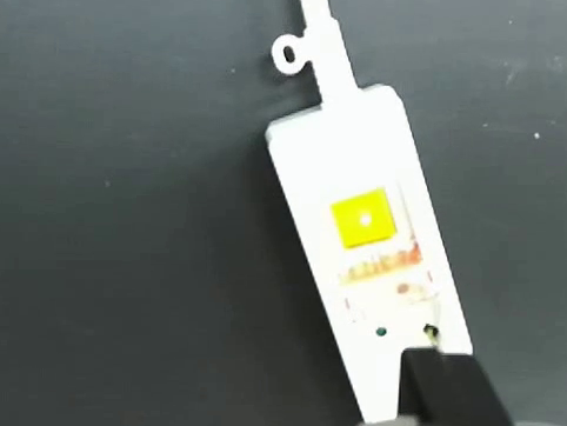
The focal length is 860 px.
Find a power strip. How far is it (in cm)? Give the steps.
Pixel: (362, 308)
Edges: (313, 275), (439, 231)
Span in pixels = √((439 − 313)² + (275 − 231)²) = 133 px
True span ≈ 4.9 cm
Depth = focal length × true span ÷ span in pixels = 860 × 4.9 ÷ 133 = 31.7 cm
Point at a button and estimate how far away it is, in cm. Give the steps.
Pixel: (362, 219)
Edges: (337, 229), (392, 210)
Span in pixels = √((392 − 337)² + (229 − 210)²) = 58 px
True span ≈ 2.1 cm
Depth = focal length × true span ÷ span in pixels = 860 × 2.1 ÷ 58 = 31.1 cm
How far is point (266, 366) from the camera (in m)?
0.377
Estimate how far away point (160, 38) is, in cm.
32.6
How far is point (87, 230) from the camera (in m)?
0.352
